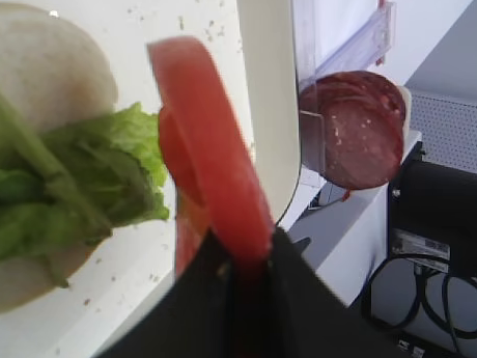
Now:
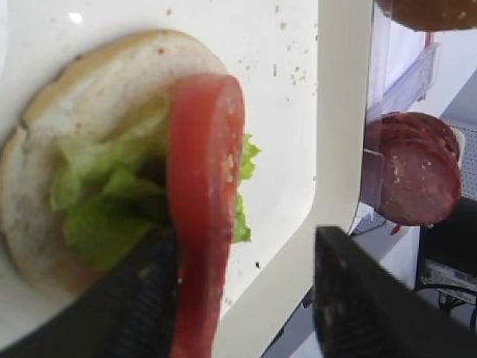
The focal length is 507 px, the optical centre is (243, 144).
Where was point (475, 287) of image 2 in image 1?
[447, 256]
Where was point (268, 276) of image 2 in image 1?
hidden
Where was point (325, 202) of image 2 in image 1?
[267, 171]
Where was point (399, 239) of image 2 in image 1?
[364, 208]
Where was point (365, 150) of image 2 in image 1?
[302, 112]
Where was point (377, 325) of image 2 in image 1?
on the gripper
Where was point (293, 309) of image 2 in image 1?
hidden
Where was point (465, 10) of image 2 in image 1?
out of view
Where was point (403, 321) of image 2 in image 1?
on the gripper
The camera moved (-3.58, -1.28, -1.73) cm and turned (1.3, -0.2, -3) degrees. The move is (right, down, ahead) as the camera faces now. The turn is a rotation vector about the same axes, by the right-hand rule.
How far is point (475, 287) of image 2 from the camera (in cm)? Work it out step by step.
Match in image 1: (447, 256)
Lens distortion: small
Without the rotation = (447, 256) rotated by (-1.3, 0.2, 3) degrees = (444, 279)
Parallax in x = 444 − 475 = -31 px
Pixels from centre = 444 − 243 = 201 px
Depth = (focal length × move right − pixels from centre × move ahead) ÷ parallax = (507 × (-3.58) − 201 × (-1.73)) ÷ (-31) = (-1815.06 − (-347.73)) ÷ (-31) = -1467.33 ÷ (-31) = 47.3 cm
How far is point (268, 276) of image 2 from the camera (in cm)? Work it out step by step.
Match in image 1: hidden, so can't triangulate
Depth ≈ 26.9 cm
